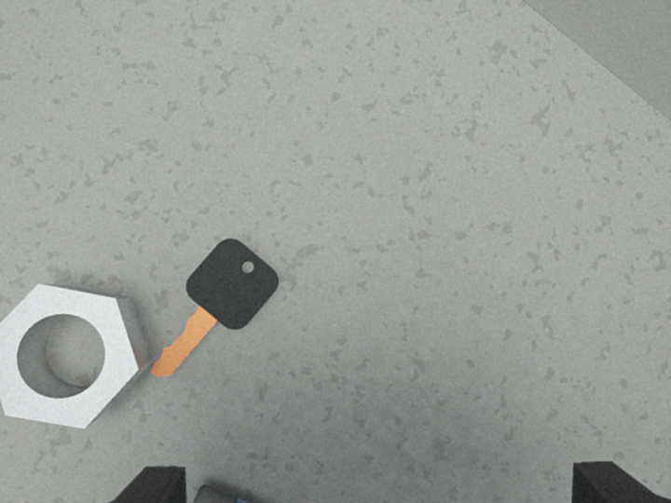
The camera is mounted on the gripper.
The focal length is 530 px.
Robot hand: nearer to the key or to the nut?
The key.
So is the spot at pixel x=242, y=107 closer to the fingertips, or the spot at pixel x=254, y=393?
The spot at pixel x=254, y=393.
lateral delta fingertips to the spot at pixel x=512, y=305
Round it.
0.06 m right.
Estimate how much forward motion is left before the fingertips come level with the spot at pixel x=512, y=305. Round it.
About 0.08 m.
